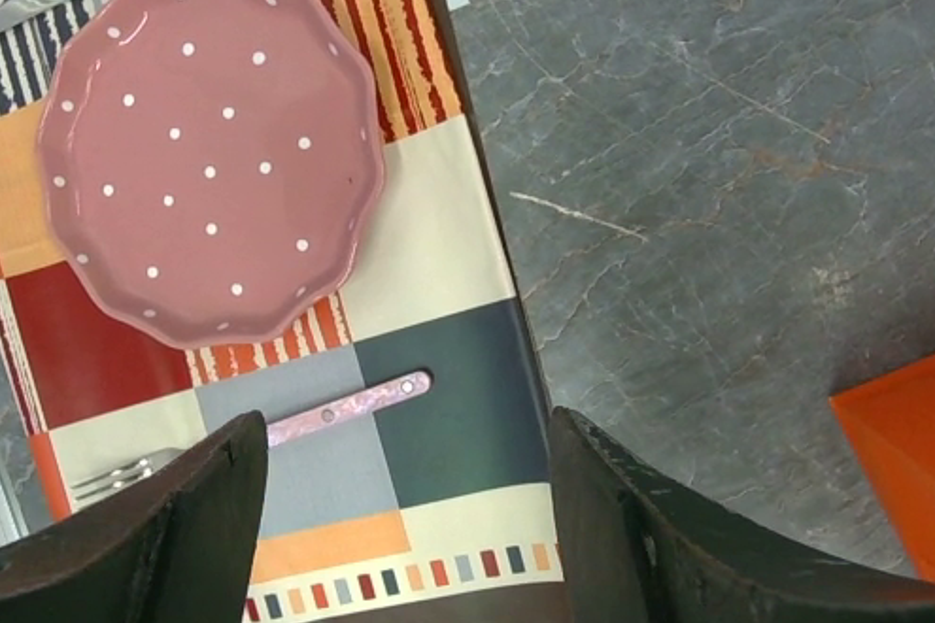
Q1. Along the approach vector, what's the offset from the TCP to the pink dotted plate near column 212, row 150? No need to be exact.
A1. 242 millimetres

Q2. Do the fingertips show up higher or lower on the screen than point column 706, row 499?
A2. higher

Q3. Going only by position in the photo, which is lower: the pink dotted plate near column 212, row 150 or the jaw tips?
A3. the jaw tips

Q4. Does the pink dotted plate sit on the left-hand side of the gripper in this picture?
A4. yes

